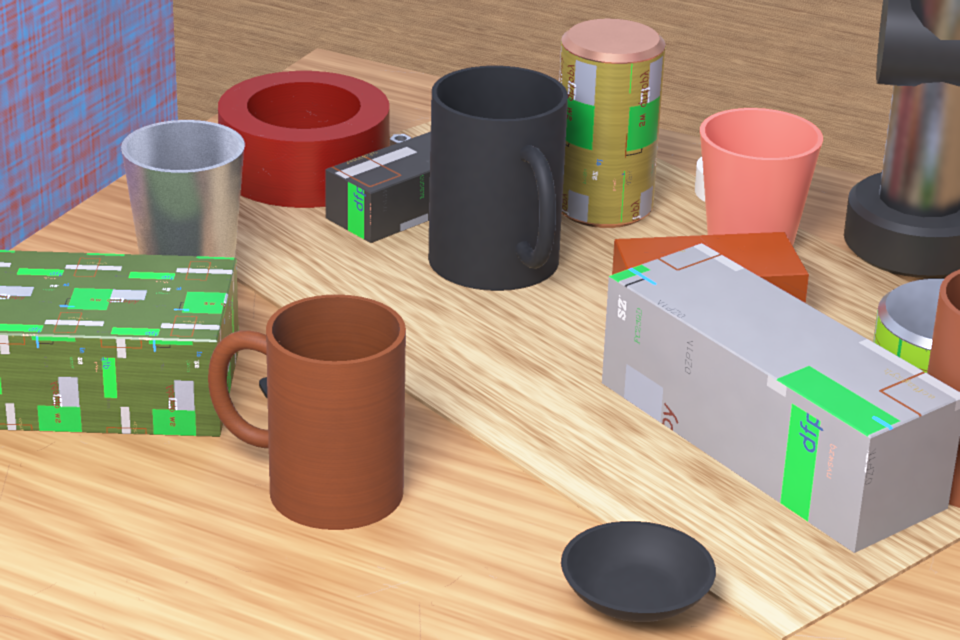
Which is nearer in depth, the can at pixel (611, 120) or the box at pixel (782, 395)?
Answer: The box
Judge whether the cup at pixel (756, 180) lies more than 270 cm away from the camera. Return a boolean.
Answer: False
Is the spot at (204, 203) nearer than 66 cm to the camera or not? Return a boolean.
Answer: False
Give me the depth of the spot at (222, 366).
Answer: 115 cm
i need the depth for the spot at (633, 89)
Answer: 138 cm
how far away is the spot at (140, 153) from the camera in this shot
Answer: 130 cm
